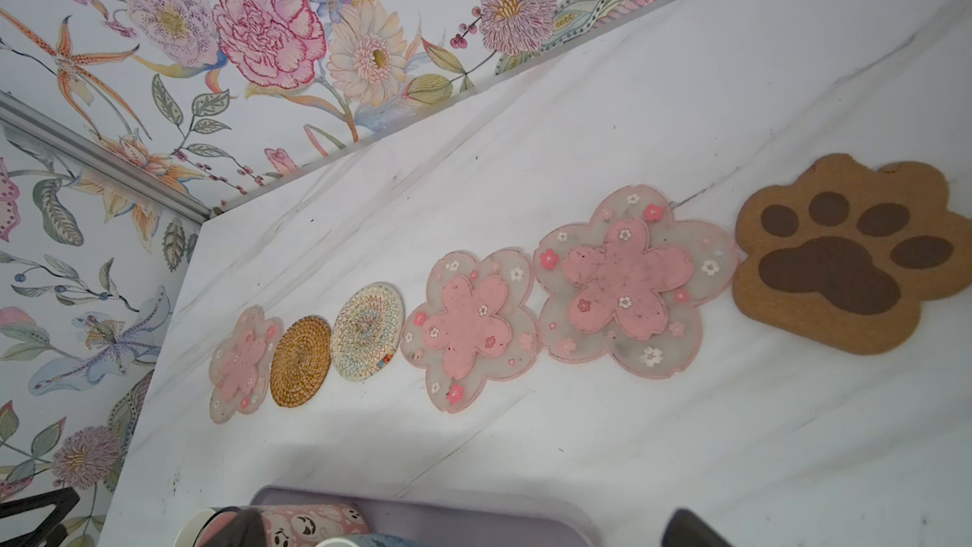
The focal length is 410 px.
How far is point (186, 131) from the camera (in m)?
0.665
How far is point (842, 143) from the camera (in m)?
0.279
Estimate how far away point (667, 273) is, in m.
0.309
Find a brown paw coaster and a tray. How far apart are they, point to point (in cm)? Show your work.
Brown paw coaster: pixel (855, 244), depth ≈ 25.1 cm
Tray: pixel (489, 541), depth ≈ 30.4 cm
Offset in the image plane ≈ 30.2 cm
Depth offset = 30.4 - 25.1 = 5.3 cm
Distance = √(offset in the image plane² + depth offset²) = √(30.2² + 5.3²) = 30.7 cm
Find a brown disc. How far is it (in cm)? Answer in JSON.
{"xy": [300, 365], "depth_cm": 49.9}
